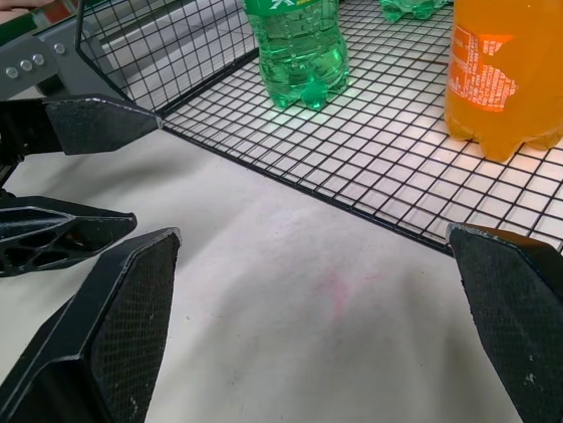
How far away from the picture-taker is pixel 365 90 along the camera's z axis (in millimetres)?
276

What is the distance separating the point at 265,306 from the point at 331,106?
0.16 metres

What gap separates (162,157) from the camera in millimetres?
265

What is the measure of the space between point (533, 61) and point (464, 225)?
110mm

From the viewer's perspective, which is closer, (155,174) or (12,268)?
(12,268)

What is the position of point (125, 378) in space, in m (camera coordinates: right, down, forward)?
(-0.027, 0.029, 0.068)

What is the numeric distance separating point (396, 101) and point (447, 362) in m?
0.17

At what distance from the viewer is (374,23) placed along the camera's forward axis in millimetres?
343

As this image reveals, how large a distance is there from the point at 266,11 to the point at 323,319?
175 millimetres

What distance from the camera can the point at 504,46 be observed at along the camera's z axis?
164 mm

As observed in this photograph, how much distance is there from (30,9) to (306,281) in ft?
1.18

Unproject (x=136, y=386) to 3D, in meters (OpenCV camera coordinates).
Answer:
(-0.027, 0.032, 0.072)

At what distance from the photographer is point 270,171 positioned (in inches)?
9.18

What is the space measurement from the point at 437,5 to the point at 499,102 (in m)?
0.20

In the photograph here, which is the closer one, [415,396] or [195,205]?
[415,396]

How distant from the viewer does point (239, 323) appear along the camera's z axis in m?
0.16

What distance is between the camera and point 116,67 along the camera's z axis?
0.35 metres

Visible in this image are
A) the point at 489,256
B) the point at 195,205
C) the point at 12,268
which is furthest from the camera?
the point at 195,205

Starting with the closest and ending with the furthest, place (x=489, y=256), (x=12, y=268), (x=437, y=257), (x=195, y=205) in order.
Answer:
(x=489, y=256) < (x=12, y=268) < (x=437, y=257) < (x=195, y=205)

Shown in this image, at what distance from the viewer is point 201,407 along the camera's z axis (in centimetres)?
13.9

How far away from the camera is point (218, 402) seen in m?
0.14

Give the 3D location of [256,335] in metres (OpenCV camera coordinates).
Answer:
(-0.010, 0.049, 0.156)
